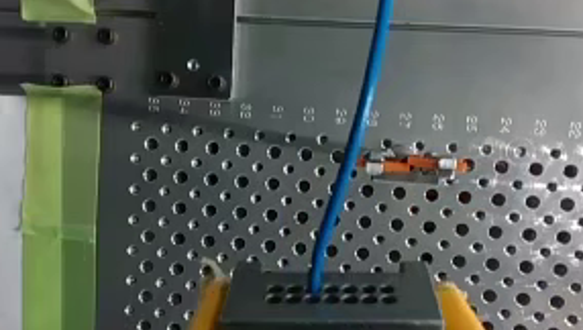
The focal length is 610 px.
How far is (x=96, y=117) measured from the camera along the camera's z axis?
407 millimetres

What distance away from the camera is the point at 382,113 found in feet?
1.24

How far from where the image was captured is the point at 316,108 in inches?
15.16

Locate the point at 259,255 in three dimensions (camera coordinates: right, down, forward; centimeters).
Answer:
(-2.0, 5.8, 39.2)

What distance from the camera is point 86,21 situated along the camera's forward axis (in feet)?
1.33

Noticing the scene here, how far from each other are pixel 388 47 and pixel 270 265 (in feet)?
0.51

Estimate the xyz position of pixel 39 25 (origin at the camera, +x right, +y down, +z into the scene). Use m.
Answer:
(-0.163, -0.090, 0.417)

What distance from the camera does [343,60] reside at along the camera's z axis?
0.38 meters

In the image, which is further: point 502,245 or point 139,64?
point 139,64

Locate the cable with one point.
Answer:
[351,143]

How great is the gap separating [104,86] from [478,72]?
9.19 inches

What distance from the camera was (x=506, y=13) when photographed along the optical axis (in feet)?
1.20

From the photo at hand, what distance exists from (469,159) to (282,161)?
11.6 cm

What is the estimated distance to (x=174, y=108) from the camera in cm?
39.8

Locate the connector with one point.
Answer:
[331,310]

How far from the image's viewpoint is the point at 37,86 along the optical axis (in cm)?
40.9

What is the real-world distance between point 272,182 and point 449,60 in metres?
0.13

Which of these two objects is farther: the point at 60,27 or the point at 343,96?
the point at 60,27
